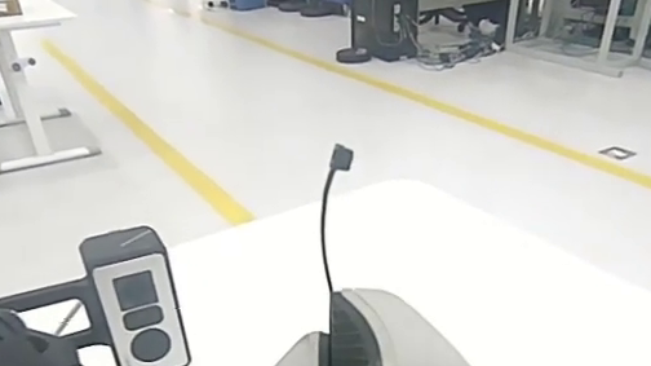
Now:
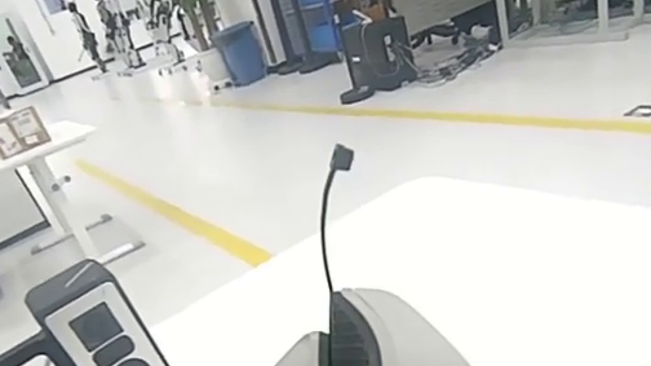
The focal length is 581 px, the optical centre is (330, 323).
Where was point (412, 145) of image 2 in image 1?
[395, 124]
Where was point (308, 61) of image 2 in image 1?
[311, 4]
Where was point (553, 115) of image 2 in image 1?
[535, 133]
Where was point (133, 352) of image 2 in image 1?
moved
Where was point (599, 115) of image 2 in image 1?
[577, 145]
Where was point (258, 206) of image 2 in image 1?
[229, 144]
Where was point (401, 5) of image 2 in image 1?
out of view
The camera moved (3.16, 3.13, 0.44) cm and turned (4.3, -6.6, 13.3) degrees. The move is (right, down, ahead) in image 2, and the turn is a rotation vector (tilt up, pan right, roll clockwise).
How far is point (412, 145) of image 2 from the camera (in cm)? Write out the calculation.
In image 1: (395, 124)
Lens distortion: small
Corrected for the turn = (395, 124) rotated by (-4.3, 6.6, -13.3) degrees = (418, 152)
Disparity in y = 152 - 145 = 7 px, too small to triangulate
Depth ≈ 301.4 cm
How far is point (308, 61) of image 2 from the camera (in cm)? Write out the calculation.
In image 1: (311, 4)
Lens distortion: small
Corrected for the turn = (311, 4) rotated by (-4.3, 6.6, -13.3) degrees = (312, 64)
Disparity in x = 312 - 308 = 4 px, too small to triangulate
Depth ≈ 525.8 cm
